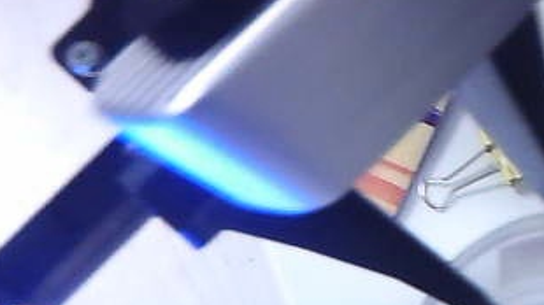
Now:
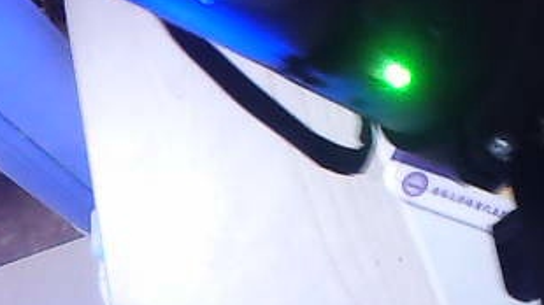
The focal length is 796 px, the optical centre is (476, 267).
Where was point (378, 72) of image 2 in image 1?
moved
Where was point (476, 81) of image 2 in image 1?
moved
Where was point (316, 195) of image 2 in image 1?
hidden
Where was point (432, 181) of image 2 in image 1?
hidden
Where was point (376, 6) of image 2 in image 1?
moved
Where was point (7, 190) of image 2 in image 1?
out of view
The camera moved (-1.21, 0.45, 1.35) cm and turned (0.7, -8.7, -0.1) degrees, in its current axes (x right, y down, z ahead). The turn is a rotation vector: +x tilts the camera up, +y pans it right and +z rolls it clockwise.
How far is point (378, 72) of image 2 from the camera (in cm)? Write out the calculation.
Match in image 1: it moved, so can't triangulate
Depth by eye: about 18.4 cm
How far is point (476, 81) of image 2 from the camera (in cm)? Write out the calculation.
Match in image 1: it moved, so can't triangulate
Depth by eye: about 19.1 cm
